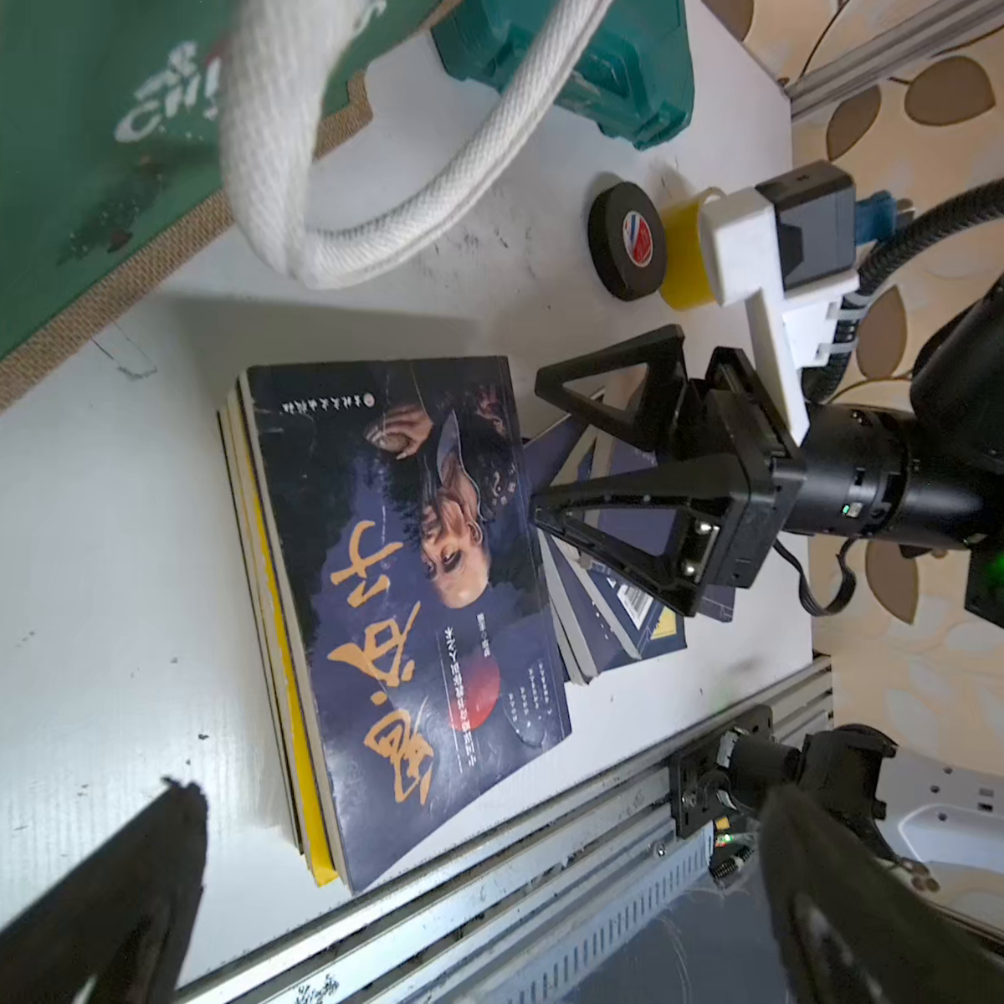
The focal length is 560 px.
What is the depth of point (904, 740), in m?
0.712
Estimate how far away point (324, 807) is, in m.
0.242
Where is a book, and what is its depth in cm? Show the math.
Pixel: (388, 472)
Edges: (359, 363), (443, 822)
Size in pixels = sqrt((443 - 359)^2 + (822 - 363)^2) = 467 px
Actual size: about 20.5 cm
Distance = focal length * actual size / size in pixels = 560 * 20.5 / 467 = 24.6 cm
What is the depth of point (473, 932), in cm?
35.5
